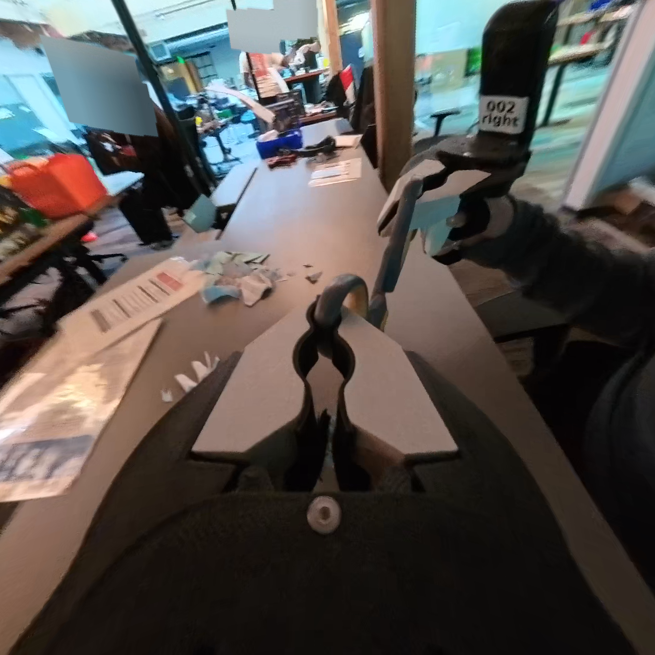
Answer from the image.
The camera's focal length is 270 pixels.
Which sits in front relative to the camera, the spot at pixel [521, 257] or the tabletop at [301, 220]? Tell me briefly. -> The spot at pixel [521, 257], it seems.
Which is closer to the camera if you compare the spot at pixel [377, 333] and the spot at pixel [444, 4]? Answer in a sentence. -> The spot at pixel [377, 333] is nearer the lens.
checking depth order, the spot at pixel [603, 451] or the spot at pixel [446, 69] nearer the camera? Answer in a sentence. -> The spot at pixel [603, 451] is nearer the lens.
